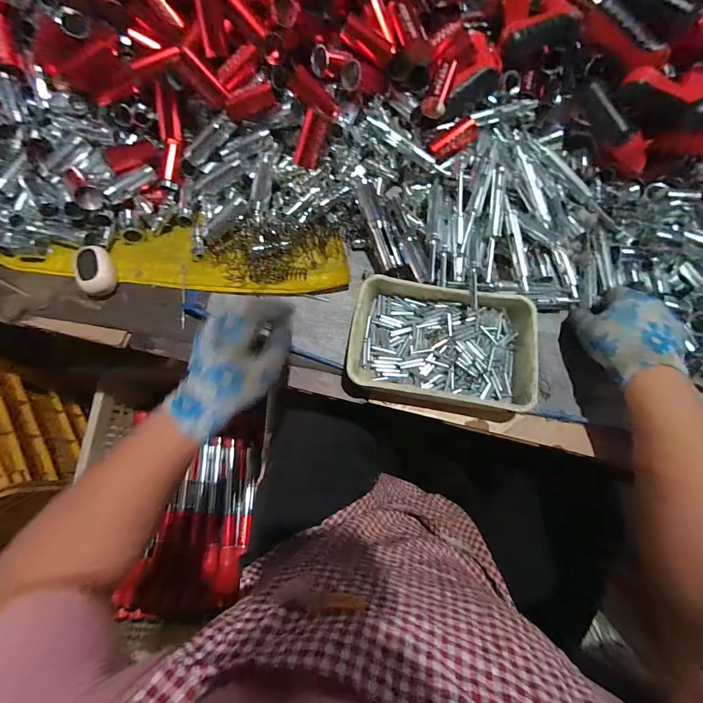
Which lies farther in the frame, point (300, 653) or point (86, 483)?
point (86, 483)

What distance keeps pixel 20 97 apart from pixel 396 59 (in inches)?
20.17

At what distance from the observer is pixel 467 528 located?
53.7cm

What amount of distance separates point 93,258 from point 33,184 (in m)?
0.144

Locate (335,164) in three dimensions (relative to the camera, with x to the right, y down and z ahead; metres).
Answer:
(-0.021, -0.243, 0.473)

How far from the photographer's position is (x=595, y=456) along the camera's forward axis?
40.2 centimetres

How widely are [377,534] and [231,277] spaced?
1.193ft

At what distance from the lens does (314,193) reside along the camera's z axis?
18.77 inches

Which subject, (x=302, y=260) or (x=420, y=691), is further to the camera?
(x=302, y=260)

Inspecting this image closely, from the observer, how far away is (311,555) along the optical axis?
1.124 feet

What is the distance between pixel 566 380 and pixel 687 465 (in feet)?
0.439

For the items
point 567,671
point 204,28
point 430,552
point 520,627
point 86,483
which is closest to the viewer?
point 567,671

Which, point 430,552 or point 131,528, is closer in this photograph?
point 131,528

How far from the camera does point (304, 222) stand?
484 mm

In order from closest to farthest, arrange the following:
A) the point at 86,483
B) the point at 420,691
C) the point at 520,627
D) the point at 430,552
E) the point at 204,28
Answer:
the point at 420,691 → the point at 520,627 → the point at 86,483 → the point at 430,552 → the point at 204,28

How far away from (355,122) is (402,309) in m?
0.256

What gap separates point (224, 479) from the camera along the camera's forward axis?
2.724 ft

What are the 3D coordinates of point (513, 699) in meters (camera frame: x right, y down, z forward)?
(0.093, 0.200, 0.210)

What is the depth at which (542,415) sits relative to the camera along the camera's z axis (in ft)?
1.375

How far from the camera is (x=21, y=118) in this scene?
496 mm

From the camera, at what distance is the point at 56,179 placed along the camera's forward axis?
47.9cm

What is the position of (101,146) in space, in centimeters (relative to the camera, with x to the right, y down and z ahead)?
(-33.5, -27.5, 48.9)

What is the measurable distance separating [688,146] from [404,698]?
2.317 feet
